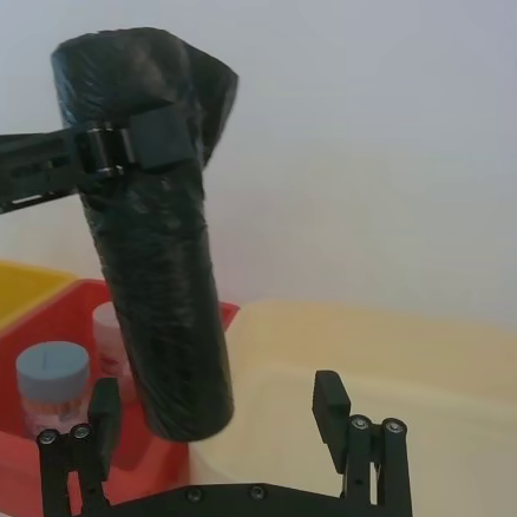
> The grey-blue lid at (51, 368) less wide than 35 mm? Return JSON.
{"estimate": false}
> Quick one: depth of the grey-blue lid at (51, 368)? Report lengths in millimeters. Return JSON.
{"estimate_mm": 305}
